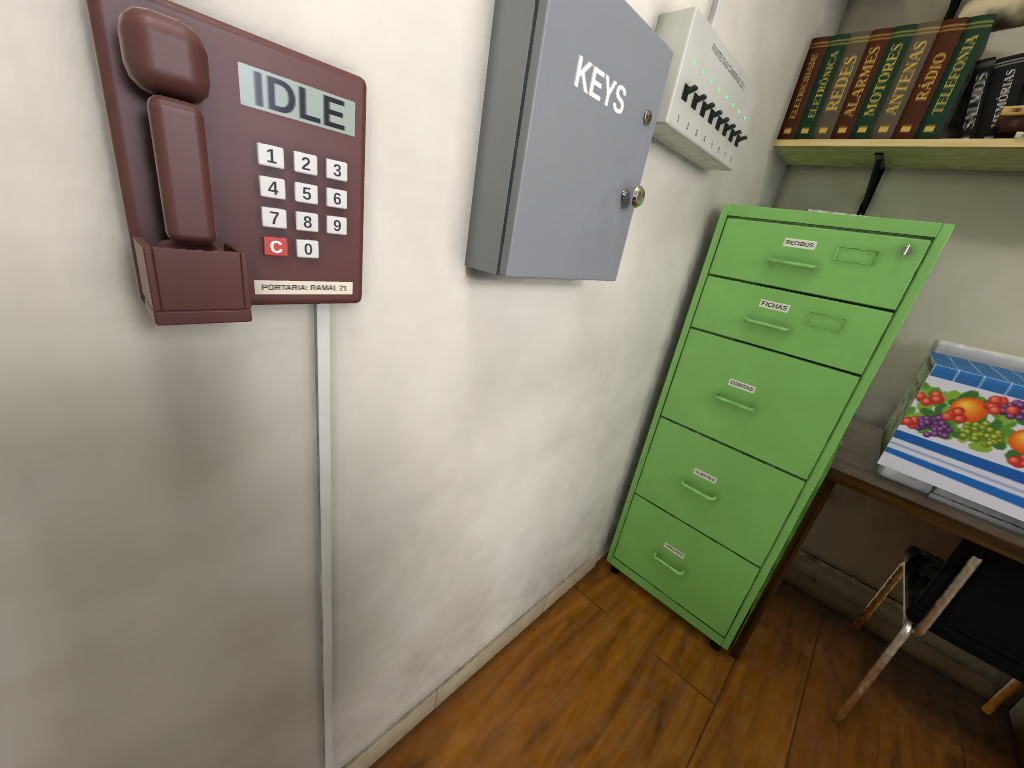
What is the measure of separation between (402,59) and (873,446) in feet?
5.269

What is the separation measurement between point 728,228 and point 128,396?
1288 mm

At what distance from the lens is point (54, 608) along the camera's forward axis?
398 mm

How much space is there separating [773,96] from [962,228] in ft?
2.366

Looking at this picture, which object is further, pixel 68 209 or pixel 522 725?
pixel 522 725

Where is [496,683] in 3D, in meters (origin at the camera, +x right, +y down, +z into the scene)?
(-0.045, 0.863, 1.147)

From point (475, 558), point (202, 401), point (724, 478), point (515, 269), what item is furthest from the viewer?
point (724, 478)

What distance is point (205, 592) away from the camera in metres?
0.503

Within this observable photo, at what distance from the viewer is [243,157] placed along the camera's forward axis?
353mm

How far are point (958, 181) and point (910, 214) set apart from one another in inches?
4.88

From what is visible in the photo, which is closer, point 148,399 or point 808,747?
point 148,399

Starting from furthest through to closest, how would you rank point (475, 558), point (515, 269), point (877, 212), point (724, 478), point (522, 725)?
point (877, 212), point (724, 478), point (522, 725), point (475, 558), point (515, 269)

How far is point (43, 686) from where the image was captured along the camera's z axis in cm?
41.6

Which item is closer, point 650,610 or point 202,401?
point 202,401

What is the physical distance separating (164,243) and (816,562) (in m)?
2.178

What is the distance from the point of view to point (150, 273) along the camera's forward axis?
299 millimetres

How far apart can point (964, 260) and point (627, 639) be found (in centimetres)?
161.0

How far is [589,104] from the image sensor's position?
53.8 cm

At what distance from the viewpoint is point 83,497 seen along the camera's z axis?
382 mm

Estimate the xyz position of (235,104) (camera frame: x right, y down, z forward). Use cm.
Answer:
(-23.4, -23.6, 33.7)

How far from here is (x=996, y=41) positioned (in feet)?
3.707

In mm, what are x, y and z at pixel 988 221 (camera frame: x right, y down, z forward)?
(1426, -486, 1191)

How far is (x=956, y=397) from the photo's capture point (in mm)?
938
